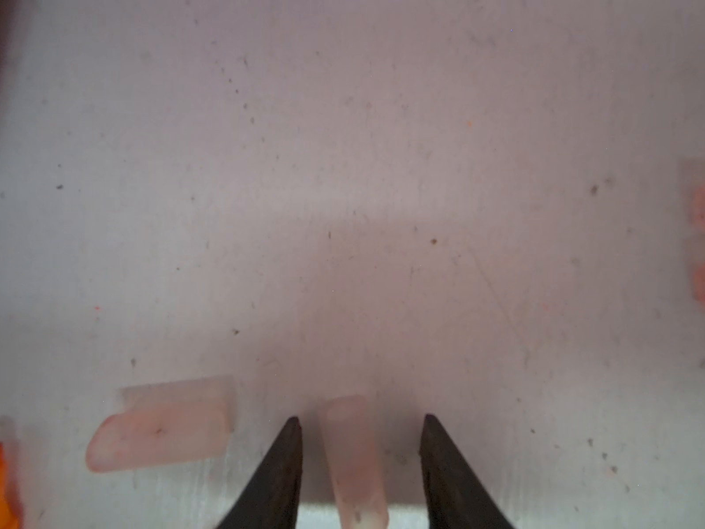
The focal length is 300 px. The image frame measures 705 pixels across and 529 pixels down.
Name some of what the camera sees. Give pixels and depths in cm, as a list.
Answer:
- cap (353, 457): 9.8 cm

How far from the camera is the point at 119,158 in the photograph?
0.319ft

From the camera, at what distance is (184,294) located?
0.321 feet

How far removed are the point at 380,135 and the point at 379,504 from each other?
4.47 inches

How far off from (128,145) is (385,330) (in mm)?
101

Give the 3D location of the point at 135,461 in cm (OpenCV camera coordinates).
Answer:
(-7.1, 6.1, 9.9)

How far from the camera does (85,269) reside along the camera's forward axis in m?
0.098

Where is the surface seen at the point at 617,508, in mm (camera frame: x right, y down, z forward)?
(86, 74, 95)

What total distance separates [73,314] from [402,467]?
0.118 meters

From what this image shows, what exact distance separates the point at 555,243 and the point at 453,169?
0.040 m

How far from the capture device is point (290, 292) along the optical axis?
0.097 metres

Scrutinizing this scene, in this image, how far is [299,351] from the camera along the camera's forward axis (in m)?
0.098

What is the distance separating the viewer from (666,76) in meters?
0.091

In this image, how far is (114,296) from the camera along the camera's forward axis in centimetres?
9.8

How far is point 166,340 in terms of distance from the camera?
98mm
